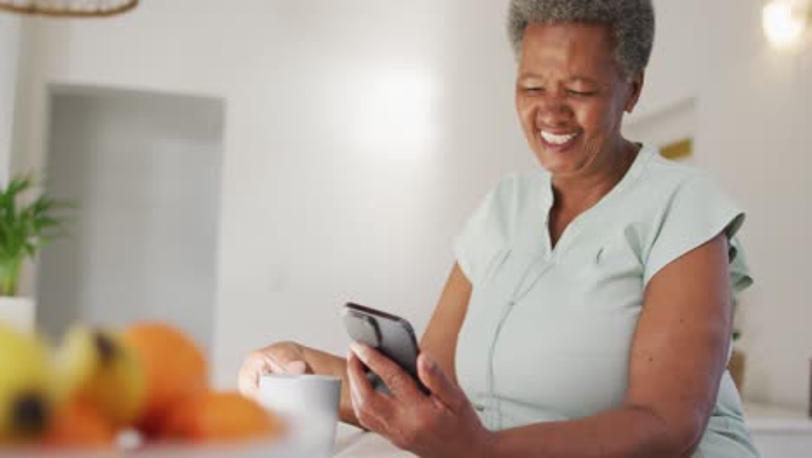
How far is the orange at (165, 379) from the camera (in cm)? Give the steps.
Edge pixels: (157, 321), (157, 436)
Real size: about 5.1 cm
Size in pixels = 436 - 321 = 115 px
Focal length: about 970 px
Distance = focal length * real size / size in pixels = 970 * 5.1 / 115 = 43.0 cm
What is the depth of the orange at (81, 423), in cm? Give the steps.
Edge pixels: (49, 425), (117, 430)
Real size: about 2.3 cm
Size in pixels = sqrt((117 - 49)^2 + (430 - 425)^2) = 68 px
Distance = focal length * real size / size in pixels = 970 * 2.3 / 68 = 32.8 cm
